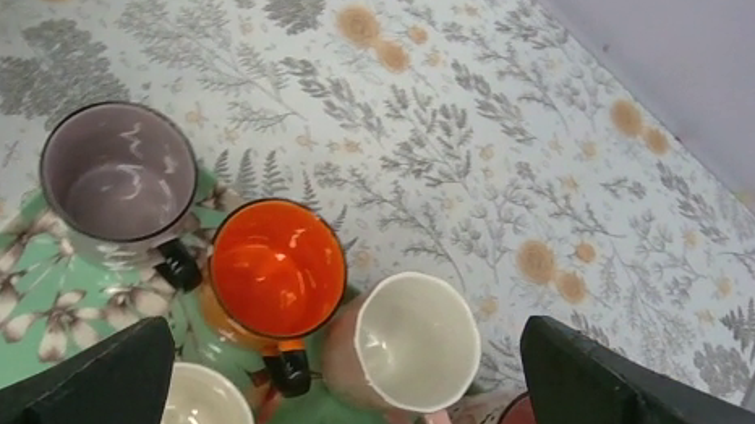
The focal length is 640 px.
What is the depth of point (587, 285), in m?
0.573
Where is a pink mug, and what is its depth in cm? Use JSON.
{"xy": [402, 345], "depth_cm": 44.9}
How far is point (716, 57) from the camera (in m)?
0.586
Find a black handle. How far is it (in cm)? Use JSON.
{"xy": [287, 366], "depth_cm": 38.7}
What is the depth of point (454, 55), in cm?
59.1
